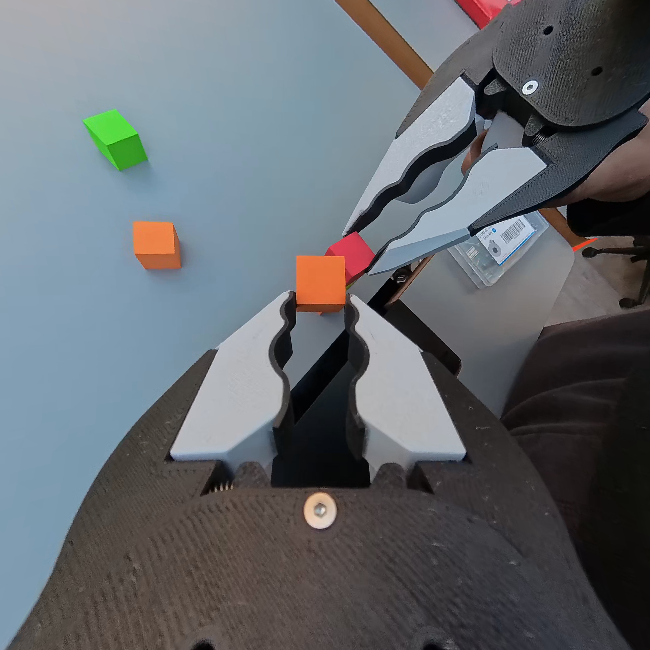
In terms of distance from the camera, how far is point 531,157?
131mm

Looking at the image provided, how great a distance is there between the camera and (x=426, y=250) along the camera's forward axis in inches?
6.30

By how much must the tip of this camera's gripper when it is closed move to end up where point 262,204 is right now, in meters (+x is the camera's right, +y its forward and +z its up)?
(-0.059, 0.104, 0.099)

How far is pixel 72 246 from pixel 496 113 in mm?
290

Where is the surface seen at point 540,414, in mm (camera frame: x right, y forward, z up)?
(183, 231, -76)

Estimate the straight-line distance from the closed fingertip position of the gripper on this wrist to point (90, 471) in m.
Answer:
0.184

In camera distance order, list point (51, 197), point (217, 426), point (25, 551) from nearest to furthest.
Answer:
point (217, 426), point (25, 551), point (51, 197)

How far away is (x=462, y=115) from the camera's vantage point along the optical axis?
14.4 centimetres

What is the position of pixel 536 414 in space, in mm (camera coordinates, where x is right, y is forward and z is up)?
(182, 234, -77)

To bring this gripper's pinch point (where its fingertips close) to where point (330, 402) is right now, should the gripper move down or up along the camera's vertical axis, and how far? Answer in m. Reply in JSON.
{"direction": "down", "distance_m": 0.080}

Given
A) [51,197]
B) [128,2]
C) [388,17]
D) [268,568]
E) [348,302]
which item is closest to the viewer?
[268,568]

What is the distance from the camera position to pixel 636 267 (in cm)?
184.3

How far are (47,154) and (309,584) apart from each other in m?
0.321

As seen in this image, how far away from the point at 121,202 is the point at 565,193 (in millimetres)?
293

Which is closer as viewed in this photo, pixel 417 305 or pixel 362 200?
pixel 362 200

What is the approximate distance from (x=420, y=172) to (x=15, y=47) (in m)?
0.343

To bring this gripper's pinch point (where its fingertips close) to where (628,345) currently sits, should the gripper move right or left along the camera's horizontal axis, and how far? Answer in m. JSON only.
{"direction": "right", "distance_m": 0.243}

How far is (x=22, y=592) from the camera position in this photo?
0.494ft

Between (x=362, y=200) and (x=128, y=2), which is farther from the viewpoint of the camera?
(x=128, y=2)

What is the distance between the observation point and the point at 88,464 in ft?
0.567

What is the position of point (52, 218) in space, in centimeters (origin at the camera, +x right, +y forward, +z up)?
(-20.1, 20.1, 7.9)

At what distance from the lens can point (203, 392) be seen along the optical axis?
79 mm

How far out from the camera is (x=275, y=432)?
0.069m

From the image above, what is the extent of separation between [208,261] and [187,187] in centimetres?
7.2

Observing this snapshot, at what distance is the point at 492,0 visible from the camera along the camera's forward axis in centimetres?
42.9

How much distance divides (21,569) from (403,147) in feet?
1.063

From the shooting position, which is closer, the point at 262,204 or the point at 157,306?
the point at 157,306
